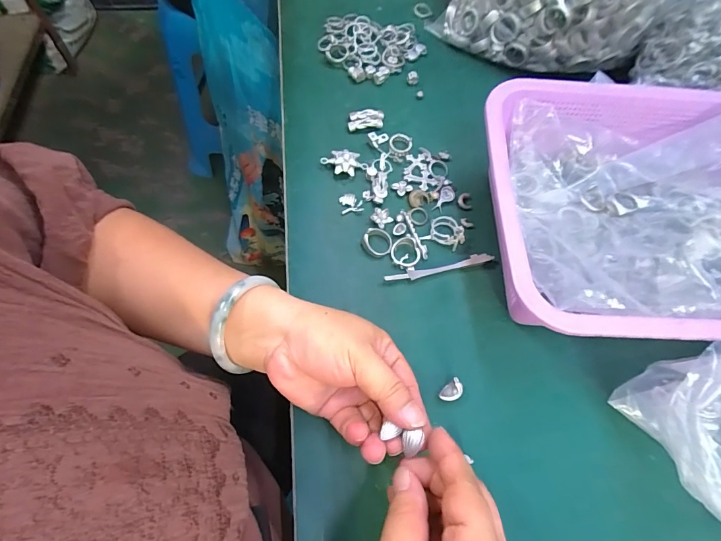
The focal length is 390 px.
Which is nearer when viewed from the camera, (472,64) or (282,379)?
(282,379)

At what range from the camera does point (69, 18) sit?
4.202 ft

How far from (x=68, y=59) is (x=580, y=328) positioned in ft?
5.82

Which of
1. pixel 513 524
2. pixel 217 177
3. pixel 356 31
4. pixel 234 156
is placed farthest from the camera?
pixel 217 177

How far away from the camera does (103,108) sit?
1.33 meters

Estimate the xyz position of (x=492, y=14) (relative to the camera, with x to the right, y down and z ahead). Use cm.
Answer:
(13.9, -27.1, 44.2)

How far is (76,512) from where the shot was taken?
0.13 metres

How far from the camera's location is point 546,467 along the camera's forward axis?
292 mm

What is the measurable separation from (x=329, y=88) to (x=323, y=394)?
0.33 meters

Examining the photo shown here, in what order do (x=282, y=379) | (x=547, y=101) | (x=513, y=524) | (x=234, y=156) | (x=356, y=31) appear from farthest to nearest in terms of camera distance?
(x=234, y=156) > (x=356, y=31) > (x=547, y=101) > (x=513, y=524) > (x=282, y=379)

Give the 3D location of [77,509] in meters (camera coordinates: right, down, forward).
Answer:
(-0.104, 0.088, 0.132)

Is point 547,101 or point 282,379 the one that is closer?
point 282,379

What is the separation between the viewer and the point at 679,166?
0.36m

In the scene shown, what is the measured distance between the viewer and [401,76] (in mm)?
451

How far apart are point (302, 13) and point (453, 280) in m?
0.38

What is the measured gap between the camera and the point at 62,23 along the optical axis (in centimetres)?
126.4

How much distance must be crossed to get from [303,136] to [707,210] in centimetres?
36.0

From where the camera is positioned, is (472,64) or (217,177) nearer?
(472,64)

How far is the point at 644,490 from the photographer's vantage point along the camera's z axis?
0.29m

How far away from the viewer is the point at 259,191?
82.9cm

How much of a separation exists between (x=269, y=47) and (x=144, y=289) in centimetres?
42.7

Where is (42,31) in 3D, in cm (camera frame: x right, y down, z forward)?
(-100.1, -74.6, 121.4)

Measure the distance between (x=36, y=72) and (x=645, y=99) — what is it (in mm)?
1832
